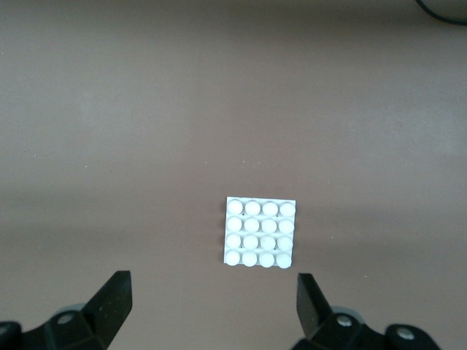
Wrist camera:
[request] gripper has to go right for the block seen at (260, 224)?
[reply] yep
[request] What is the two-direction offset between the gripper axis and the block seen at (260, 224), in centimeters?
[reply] 6.0 right, 7.1 down
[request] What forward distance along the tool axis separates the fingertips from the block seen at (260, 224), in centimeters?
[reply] 35.3
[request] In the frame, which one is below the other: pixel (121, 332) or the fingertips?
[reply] pixel (121, 332)
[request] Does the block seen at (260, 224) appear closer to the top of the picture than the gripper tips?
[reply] yep
